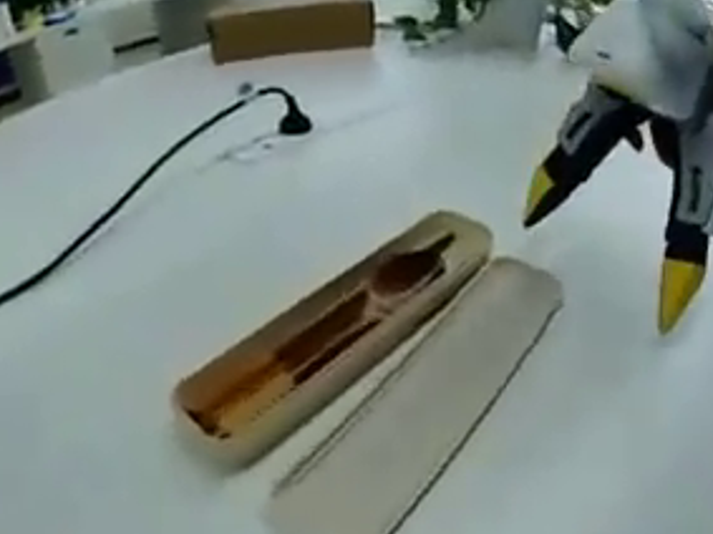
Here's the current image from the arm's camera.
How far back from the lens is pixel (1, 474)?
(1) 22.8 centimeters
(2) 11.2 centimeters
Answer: (1)
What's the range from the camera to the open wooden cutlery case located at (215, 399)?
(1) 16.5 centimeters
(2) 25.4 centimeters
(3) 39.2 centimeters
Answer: (2)
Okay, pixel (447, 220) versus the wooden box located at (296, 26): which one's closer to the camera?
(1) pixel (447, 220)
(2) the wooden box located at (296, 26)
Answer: (1)
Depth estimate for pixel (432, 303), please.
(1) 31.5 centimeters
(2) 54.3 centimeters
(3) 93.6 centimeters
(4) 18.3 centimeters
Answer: (1)
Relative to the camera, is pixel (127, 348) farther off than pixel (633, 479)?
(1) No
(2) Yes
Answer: (2)
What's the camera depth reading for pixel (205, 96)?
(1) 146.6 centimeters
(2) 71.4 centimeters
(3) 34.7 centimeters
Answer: (2)
